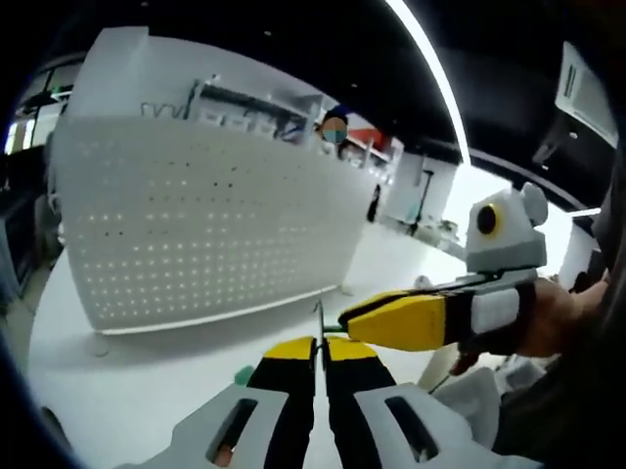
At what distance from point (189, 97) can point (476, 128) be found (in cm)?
459.2

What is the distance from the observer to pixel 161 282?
11.00 inches

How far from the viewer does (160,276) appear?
0.901ft

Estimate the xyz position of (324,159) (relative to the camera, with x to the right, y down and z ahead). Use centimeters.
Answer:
(1.7, -16.7, 41.8)

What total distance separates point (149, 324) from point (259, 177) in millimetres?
357

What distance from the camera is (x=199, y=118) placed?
154.9 cm

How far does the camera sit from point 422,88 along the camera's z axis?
2302mm

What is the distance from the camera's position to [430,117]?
3.094m

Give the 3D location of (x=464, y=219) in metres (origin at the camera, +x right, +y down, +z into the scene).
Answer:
(3.588, -0.473, 4.100)

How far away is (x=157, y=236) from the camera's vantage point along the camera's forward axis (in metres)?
0.253

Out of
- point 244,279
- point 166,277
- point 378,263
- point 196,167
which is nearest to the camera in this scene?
point 196,167

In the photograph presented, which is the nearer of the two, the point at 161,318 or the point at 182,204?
the point at 182,204

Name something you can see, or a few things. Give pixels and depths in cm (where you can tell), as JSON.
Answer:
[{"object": "white pegboard", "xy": [205, 230], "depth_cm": 30.9}, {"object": "table", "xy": [147, 391]}, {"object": "thin wire hook", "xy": [318, 320]}]

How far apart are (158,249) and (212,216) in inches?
4.24

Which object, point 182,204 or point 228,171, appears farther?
point 228,171

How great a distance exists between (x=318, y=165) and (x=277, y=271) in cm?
24.7

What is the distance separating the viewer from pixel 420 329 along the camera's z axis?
8.3cm

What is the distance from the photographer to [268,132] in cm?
216.3
